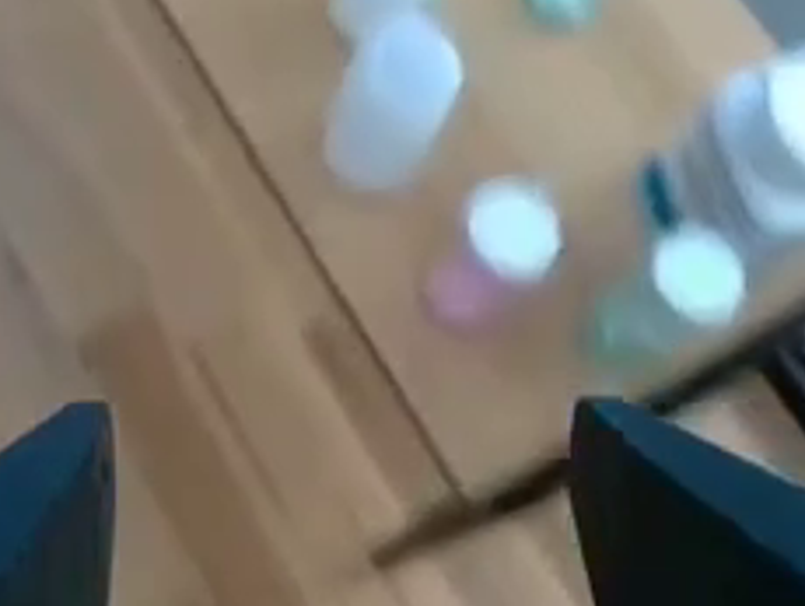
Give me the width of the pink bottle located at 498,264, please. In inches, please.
1 in
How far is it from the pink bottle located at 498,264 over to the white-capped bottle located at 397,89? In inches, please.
2 in
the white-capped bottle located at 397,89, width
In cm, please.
3 cm
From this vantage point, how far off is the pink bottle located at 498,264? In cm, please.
31 cm
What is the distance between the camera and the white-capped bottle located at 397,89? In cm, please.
32 cm
